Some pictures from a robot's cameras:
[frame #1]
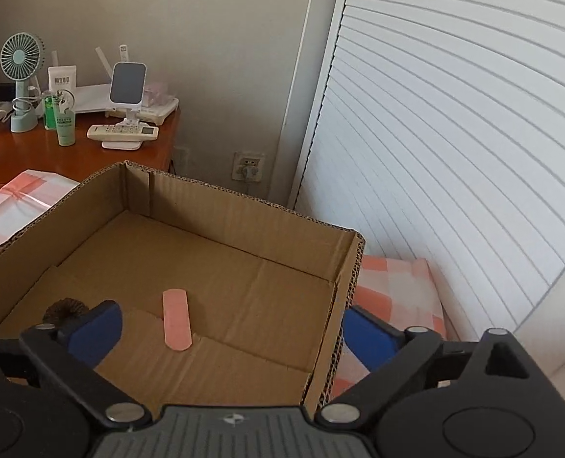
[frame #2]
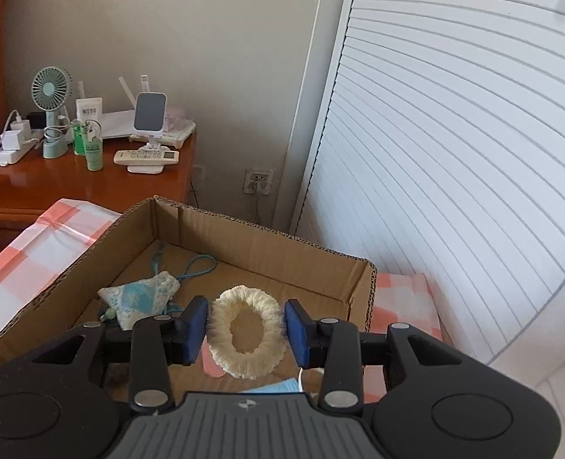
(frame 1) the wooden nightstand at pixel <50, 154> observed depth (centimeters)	55.9
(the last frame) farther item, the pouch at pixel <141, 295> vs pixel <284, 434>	pouch at pixel <141, 295>
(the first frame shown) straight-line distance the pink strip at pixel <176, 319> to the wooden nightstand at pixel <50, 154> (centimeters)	48.7
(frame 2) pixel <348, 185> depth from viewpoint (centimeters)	70.0
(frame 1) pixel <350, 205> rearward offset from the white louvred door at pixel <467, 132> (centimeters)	31.3
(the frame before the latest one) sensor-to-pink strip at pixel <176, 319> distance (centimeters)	27.5
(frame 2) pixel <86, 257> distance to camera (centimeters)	25.1
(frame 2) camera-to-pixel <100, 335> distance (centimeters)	7.6
